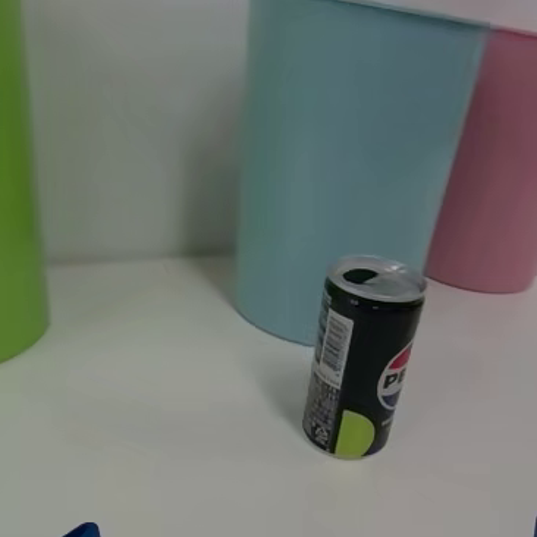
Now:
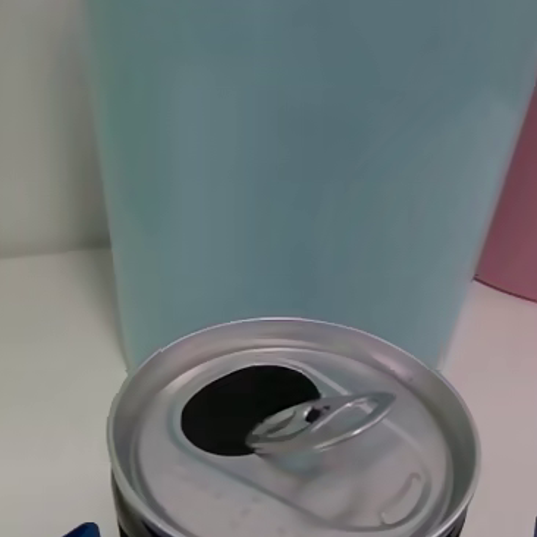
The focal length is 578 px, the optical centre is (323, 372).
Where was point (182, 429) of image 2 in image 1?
[344, 277]
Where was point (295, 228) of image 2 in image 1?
[348, 233]
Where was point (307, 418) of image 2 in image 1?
[378, 279]
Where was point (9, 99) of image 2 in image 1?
[164, 167]
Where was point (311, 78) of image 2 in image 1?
[360, 173]
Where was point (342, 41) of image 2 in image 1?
[373, 160]
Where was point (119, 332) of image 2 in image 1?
[228, 298]
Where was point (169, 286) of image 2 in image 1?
[283, 262]
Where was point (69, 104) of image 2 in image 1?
[195, 170]
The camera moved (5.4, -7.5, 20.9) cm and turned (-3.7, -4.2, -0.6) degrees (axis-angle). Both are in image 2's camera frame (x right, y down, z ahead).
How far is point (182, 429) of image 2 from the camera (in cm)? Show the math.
Same point in image 1: (344, 277)
Lens distortion: small
Corrected for the turn = (344, 277) rotated by (3.7, 4.2, 0.6) degrees = (388, 238)
Disparity in x = 388 − 182 = 206 px
Pixels from centre = 388 − 323 = 65 px
Depth = (focal length × move right − pixels from centre × move ahead) ÷ disparity = (578 × 5.4 − 65 × 20.9) ÷ 206 = (3121.2 − 1358.5) ÷ 206 = 1762.7 ÷ 206 = 8.6 cm
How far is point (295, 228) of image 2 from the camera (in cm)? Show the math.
Same point in image 1: (348, 233)
Lens distortion: small
Corrected for the turn = (348, 233) rotated by (3.7, 4.2, 0.6) degrees = (393, 192)
Disparity in x = 393 − 295 = 98 px
Pixels from centre = 393 − 323 = 70 px
Depth = (focal length × move right − pixels from centre × move ahead) ÷ disparity = (578 × 5.4 − 70 × 20.9) ÷ 98 = (3121.2 − 1463) ÷ 98 = 1658.2 ÷ 98 = 16.9 cm
